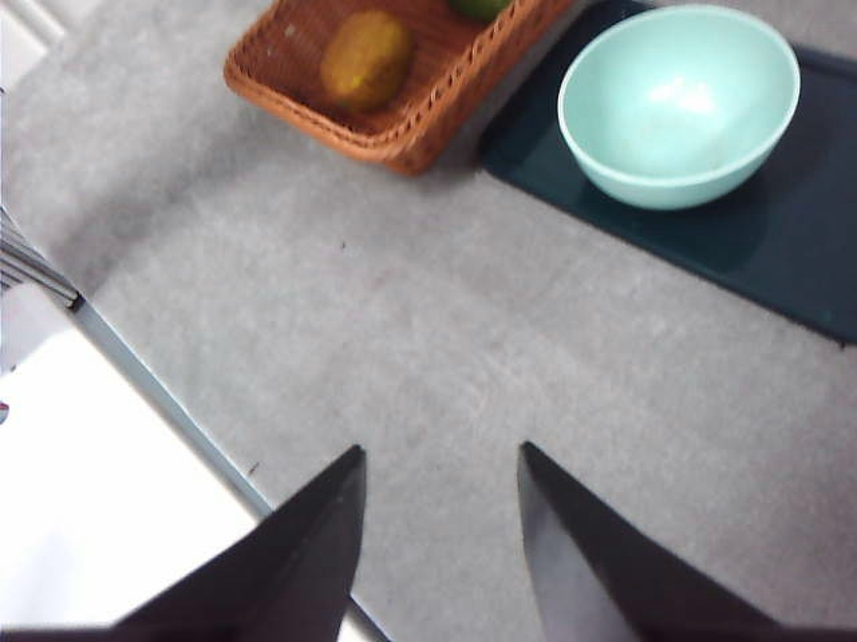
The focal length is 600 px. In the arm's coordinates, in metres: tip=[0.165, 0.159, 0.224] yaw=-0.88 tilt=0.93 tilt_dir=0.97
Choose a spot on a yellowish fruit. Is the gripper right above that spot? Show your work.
Yellowish fruit: pixel (364, 59)
Going straight down, the gripper lands at: (580, 578)
Error right in the picture ≈ -0.101 m
Error up in the picture ≈ 0.319 m
Picture right, in the arm's axes = (cos(yaw), sin(yaw)) = (cos(-0.88), sin(-0.88)) = (0.637, -0.771)
Picture up, in the arm's axes = (-sin(yaw), cos(yaw)) = (0.771, 0.637)
Move = error right × picture right + error up × picture up = -0.101 × (0.637, -0.771) + 0.319 × (0.771, 0.637) = (0.182, 0.281) m
New position = tip + move = (0.165, 0.159) + (0.182, 0.281) = (0.347, 0.440) m
Length of the move = √(0.182² + 0.281²) = 0.335 m
Lined up (within 0.02 m)? 0.335 ≥ 0.02, so no
